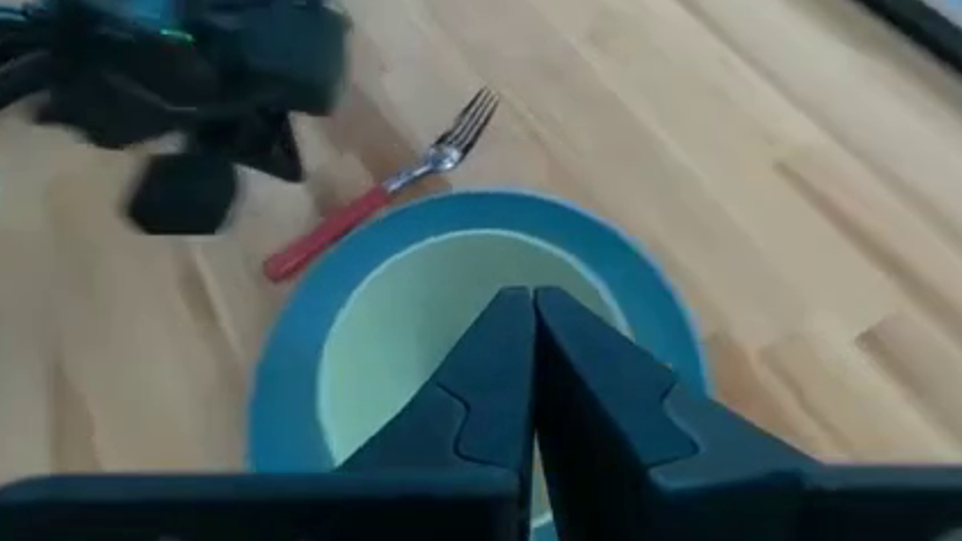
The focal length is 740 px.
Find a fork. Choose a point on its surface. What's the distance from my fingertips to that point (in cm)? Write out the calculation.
Where the fingertips would meet: at (536, 317), depth ~ 10.9 cm
Fork: at (455, 142), depth ~ 52.8 cm
Ahead = object depth - fingertip depth = 52.8 - 10.9 = 41.9 cm
Right of the fingertips ~ -1.6 cm
Down from the fingertips ~ -5.3 cm
Straight-line distance = sqrt(ahead**2 + right**2 + down**2) = sqrt(41.9**2 + (-1.6)**2 + (-5.3)**2) = 42.3 cm
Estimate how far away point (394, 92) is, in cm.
56.5
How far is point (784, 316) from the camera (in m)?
0.427
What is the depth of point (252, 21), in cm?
40.2
